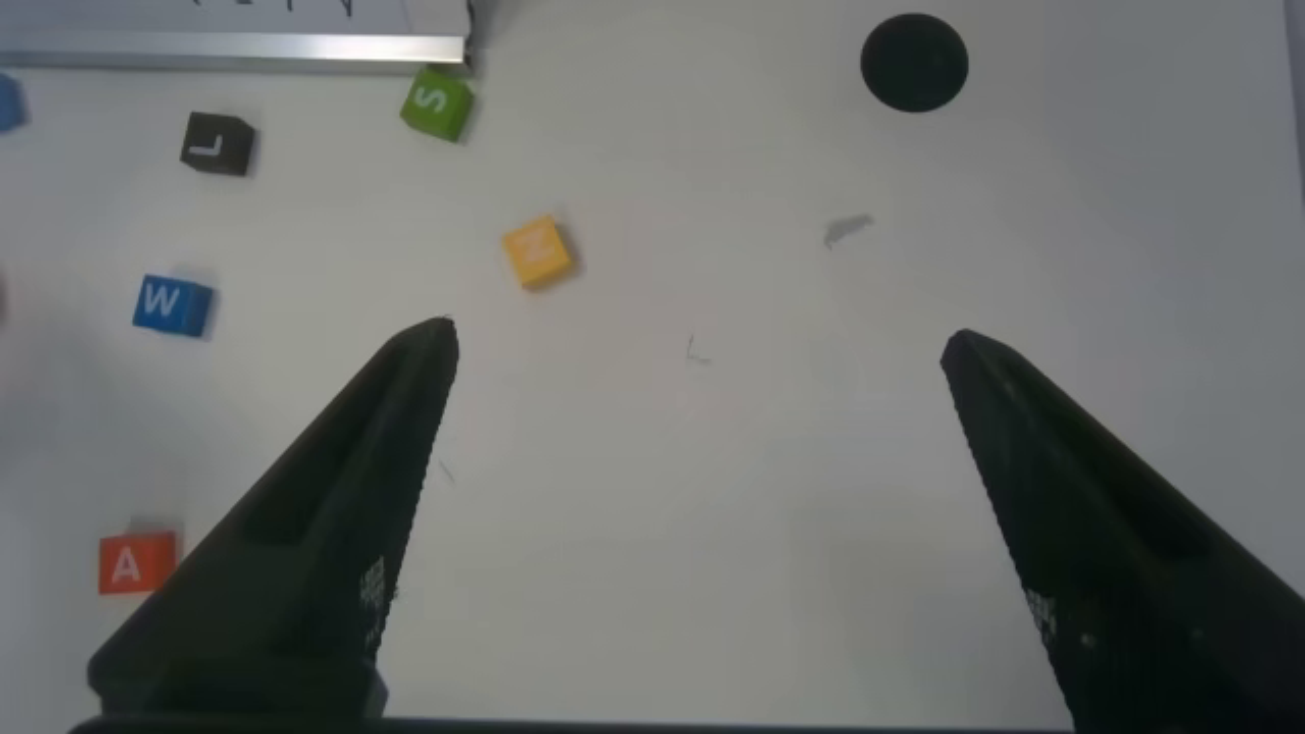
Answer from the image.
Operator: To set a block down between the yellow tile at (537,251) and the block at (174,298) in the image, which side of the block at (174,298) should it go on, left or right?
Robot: Right
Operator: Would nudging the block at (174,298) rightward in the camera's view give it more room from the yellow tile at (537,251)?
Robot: No
